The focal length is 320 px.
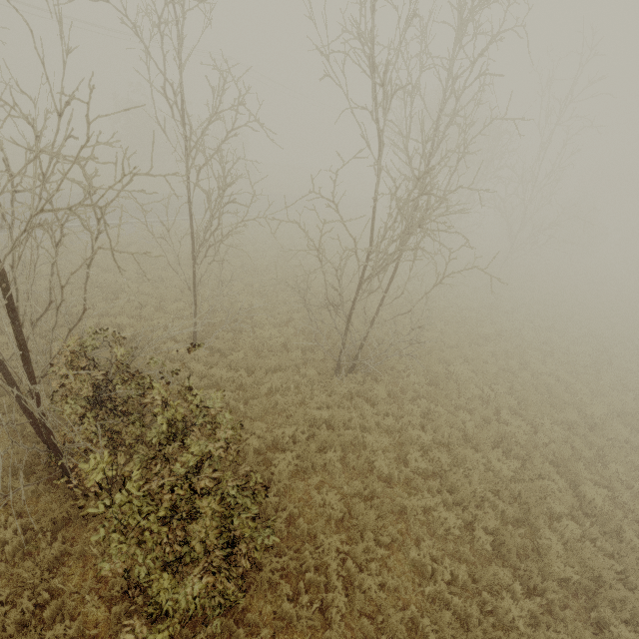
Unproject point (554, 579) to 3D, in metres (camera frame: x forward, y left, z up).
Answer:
(6.68, -4.91, -5.43)

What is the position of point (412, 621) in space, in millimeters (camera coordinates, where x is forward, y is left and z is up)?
(5797, -1694, -5480)

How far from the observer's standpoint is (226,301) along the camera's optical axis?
13.9 m

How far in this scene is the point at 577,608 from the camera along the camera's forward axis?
6492 millimetres

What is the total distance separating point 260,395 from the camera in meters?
9.57

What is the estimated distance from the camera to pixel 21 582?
525 cm

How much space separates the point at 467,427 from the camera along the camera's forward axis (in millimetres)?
10008

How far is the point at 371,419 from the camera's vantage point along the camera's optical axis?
939 cm

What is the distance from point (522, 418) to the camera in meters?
11.1

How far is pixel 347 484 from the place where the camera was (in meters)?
7.85

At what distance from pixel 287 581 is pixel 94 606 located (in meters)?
3.14

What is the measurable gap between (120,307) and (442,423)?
11791 mm

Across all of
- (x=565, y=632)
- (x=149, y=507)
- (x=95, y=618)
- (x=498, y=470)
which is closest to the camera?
(x=149, y=507)

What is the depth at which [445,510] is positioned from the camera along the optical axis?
7.48m

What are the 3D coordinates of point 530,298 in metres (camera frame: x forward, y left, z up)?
(21.22, -14.02, 1.43)

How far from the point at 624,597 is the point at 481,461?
3.44 m

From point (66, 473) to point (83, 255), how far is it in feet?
39.6

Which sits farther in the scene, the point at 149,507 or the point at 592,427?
the point at 592,427

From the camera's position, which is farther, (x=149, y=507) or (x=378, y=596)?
(x=378, y=596)

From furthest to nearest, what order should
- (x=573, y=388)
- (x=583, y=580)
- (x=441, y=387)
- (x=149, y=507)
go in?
1. (x=573, y=388)
2. (x=441, y=387)
3. (x=583, y=580)
4. (x=149, y=507)

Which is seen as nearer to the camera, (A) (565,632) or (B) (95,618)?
(B) (95,618)

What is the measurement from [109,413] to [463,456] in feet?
28.5
